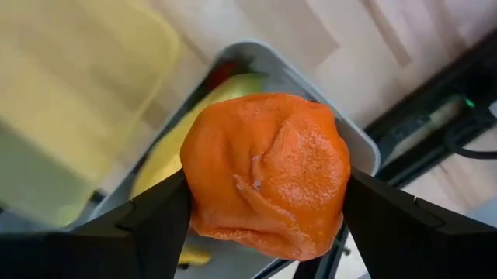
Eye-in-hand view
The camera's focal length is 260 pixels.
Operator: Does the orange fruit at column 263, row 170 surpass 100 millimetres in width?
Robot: No
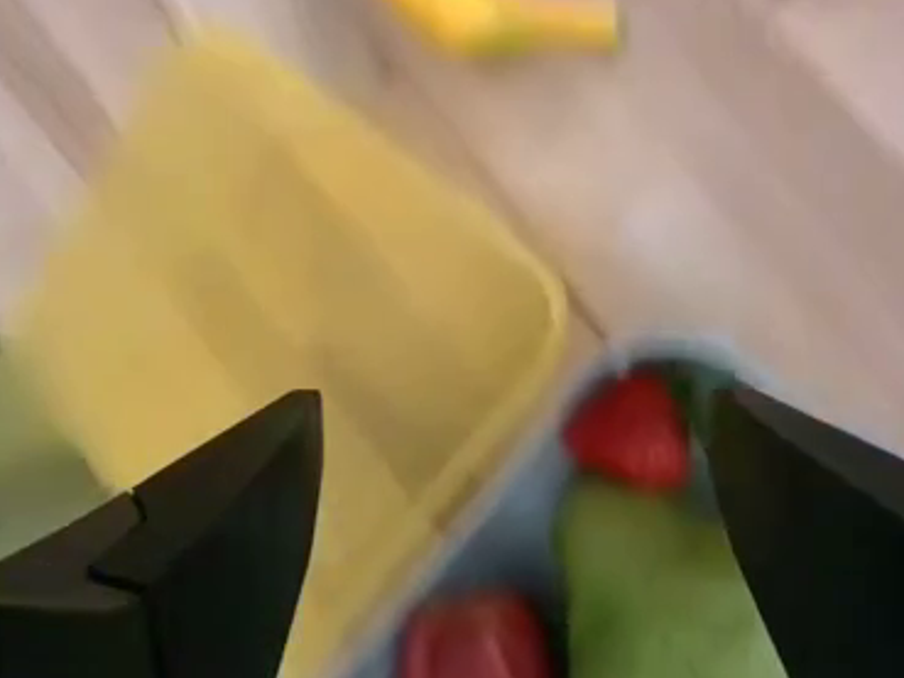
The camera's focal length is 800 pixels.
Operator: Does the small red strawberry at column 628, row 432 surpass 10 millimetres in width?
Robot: Yes
